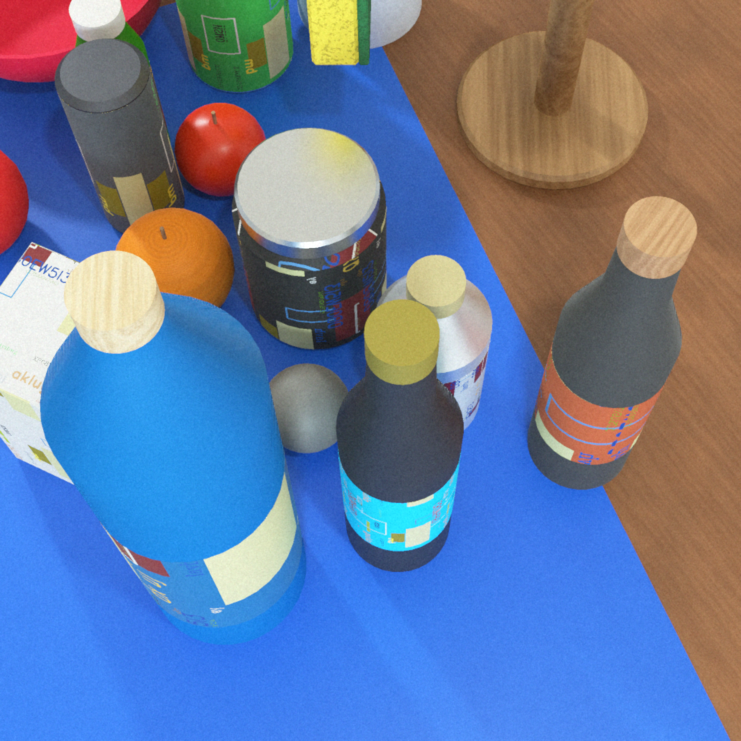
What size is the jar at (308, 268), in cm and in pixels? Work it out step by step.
True size ~ 13.6 cm
Endpoints: (307, 127), (310, 348)
Size in the image = sqrt((310 - 307)**2 + (348 - 127)**2) = 221 px
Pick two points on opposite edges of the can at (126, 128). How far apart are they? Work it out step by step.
True size ~ 5.1 cm
Endpoints: (79, 147), (161, 115)
Size in the image = sqrt((161 - 79)**2 + (147 - 115)**2) = 88 px
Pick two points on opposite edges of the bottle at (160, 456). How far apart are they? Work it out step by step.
True size ~ 8.8 cm
Endpoints: (89, 506), (268, 382)
Size in the image = sqrt((268 - 89)**2 + (506 - 382)**2) = 218 px
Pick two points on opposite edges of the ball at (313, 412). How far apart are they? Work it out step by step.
True size ~ 5.0 cm
Endpoints: (303, 363), (322, 450)
Size in the image = sqrt((322 - 303)**2 + (450 - 363)**2) = 89 px
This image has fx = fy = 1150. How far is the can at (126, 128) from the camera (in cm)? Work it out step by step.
Distance from the camera = focal length * true size / size in the image = 1150 * 5.1 / 88 = 66.6 cm
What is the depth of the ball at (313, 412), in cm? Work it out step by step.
Distance from the camera = focal length * true size / size in the image = 1150 * 5.0 / 89 = 64.6 cm
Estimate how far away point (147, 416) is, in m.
0.40
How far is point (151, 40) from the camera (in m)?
0.82
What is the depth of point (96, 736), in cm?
61.1
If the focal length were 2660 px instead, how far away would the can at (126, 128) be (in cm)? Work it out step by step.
Distance from the camera = focal length * true size / size in the image = 2660 * 5.1 / 88 = 154.2 cm
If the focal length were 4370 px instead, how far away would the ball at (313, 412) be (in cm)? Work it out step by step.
Distance from the camera = focal length * true size / size in the image = 4370 * 5.0 / 89 = 245.5 cm
